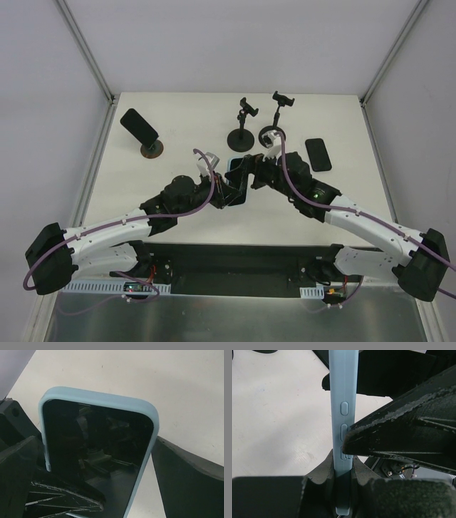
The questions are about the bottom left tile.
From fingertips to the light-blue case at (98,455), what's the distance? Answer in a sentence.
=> From the end effector fingertips to the light-blue case at (98,455) it is 1.4 cm.
